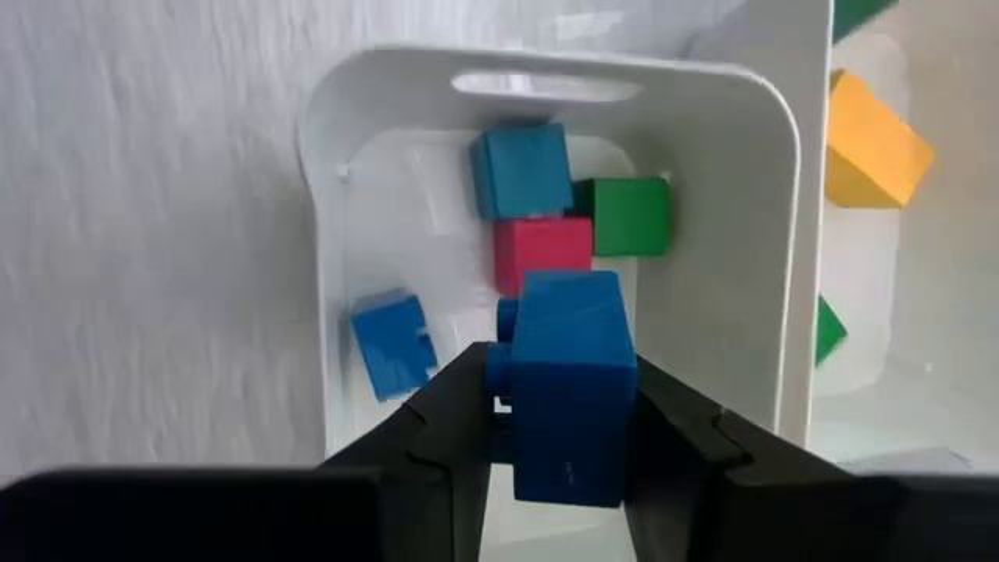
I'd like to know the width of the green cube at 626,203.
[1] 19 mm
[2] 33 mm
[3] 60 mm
[2] 33 mm
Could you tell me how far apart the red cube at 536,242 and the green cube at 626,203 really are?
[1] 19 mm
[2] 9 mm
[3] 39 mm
[3] 39 mm
